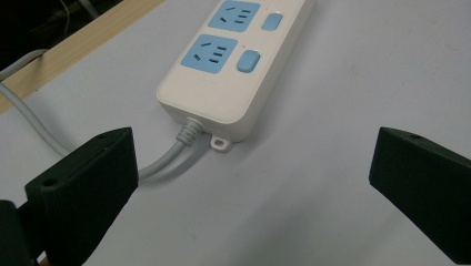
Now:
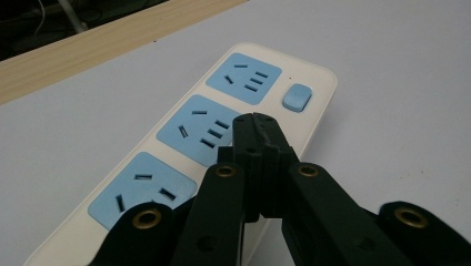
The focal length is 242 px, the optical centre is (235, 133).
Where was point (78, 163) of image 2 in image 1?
[158, 64]
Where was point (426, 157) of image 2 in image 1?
[390, 13]
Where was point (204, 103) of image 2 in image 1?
[232, 3]
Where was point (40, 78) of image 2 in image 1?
[110, 32]
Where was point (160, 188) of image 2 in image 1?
[216, 46]
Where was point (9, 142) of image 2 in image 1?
[112, 64]
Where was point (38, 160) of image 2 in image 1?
[133, 68]
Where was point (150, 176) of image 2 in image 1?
[209, 43]
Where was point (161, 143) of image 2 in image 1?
[211, 27]
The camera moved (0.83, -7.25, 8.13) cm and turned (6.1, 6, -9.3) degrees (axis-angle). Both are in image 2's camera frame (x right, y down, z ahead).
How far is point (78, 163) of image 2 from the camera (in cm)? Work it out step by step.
Same point in image 1: (158, 64)
Lens distortion: small
With the camera's turn undone = (158, 64) rotated by (-6.1, -6, 9.3) degrees = (142, 75)
Disparity in y = 75 - 163 = -88 px
Pixels from centre = 75 - 133 = -58 px
Depth = (focal length * move down - pixels from centre * move ahead) / disparity = (242 * (-7.25) - (-58) * 8.13) / (-88) = (-1754.5 - (-471.54)) / (-88) = -1282.96 / (-88) = 14.6 cm
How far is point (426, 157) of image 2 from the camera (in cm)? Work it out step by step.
Same point in image 1: (390, 13)
Lens distortion: small
With the camera's turn undone = (390, 13) rotated by (-6.1, -6, 9.3) degrees = (365, 71)
Disparity in y = 71 - 157 = -86 px
Pixels from centre = 71 - 133 = -62 px
Depth = (focal length * move down - pixels from centre * move ahead) / disparity = (242 * (-7.25) - (-62) * 8.13) / (-86) = (-1754.5 - (-504.06)) / (-86) = -1250.44 / (-86) = 14.5 cm
